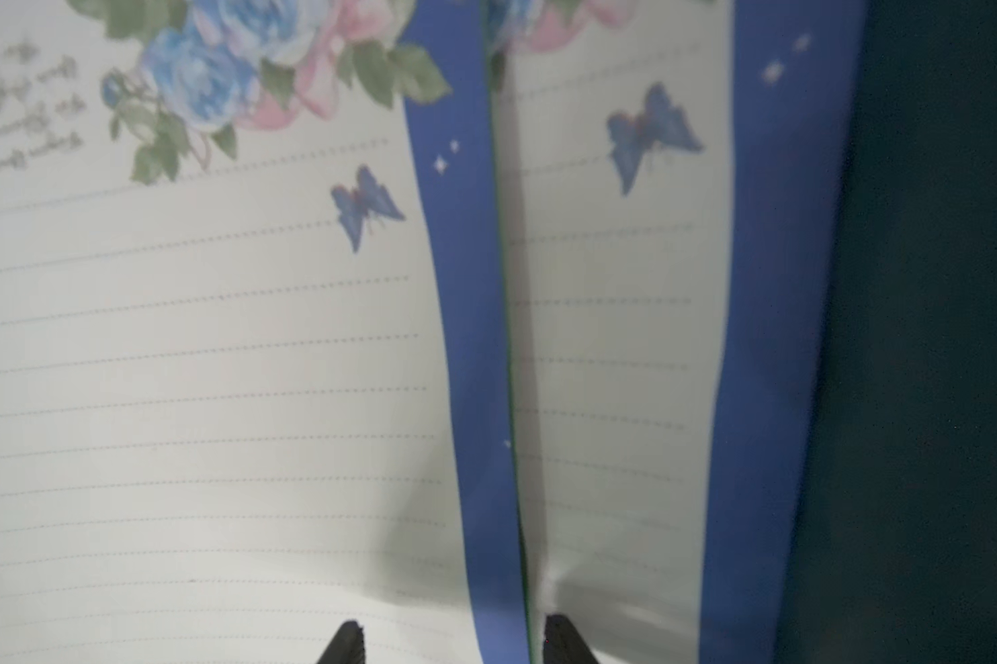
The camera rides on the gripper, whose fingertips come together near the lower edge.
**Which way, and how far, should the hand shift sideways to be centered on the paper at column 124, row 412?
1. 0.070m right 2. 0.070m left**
2

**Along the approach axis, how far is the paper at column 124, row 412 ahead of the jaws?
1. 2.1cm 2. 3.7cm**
1

